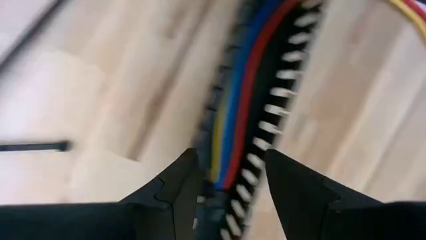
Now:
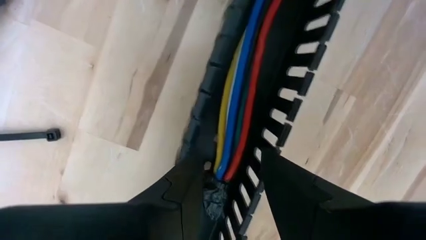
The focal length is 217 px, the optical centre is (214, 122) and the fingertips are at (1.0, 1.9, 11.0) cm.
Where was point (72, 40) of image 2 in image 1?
[88, 67]
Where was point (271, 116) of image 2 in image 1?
[254, 143]
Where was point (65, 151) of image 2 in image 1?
[73, 160]
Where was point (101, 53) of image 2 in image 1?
[113, 78]
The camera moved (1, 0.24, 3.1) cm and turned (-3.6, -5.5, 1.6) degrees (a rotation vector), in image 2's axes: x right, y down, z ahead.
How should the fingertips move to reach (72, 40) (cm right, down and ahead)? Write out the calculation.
Match in image 1: (88, 67)
Lens distortion: small
With the camera's turn undone = (88, 67) rotated by (3.6, 5.5, -1.6) degrees = (111, 59)
Disparity in x = 111 − 72 = 39 px
Pixels from centre = 111 − 214 = -103 px
Depth = (focal length × move right − pixels from centre × move ahead) ÷ disparity = (217 × 1 − (-103) × 3.1) ÷ 39 = (217 − (-319.3)) ÷ 39 = 536.3 ÷ 39 = 13.8 cm
Right of the camera = (x − centre x) × depth ÷ focal length = (72 − 214) × 13.8 ÷ 217 = -9.0 cm
Down from the camera = (y − centre y) × depth ÷ focal length = (40 − 122) × 13.8 ÷ 217 = -5.2 cm
Offset = (right, down, depth) − fingertips = (-9.0, -5.2, 13.8) − (1.0, 1.9, 11.0) = (-10.0, -7.1, 2.8) cm
Would closing now pinch that exact spot? no
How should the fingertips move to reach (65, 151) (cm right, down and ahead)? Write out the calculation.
Match in image 1: (73, 160)
Lens distortion: small
With the camera's turn undone = (73, 160) rotated by (3.6, 5.5, -1.6) degrees = (103, 148)
Disparity in x = 103 − 65 = 38 px
Pixels from centre = 103 − 214 = -111 px
Depth = (focal length × move right − pixels from centre × move ahead) ÷ disparity = (217 × 1 − (-111) × 3.1) ÷ 38 = (217 − (-344.1)) ÷ 38 = 561.1 ÷ 38 = 14.8 cm
Right of the camera = (x − centre x) × depth ÷ focal length = (65 − 214) × 14.8 ÷ 217 = -10.2 cm
Down from the camera = (y − centre y) × depth ÷ focal length = (151 − 122) × 14.8 ÷ 217 = 2.0 cm
Offset = (right, down, depth) − fingertips = (-10.2, 2.0, 14.8) − (1.0, 1.9, 11.0) = (-11.2, 0.1, 3.8) cm
Would closing now pinch that exact spot? no
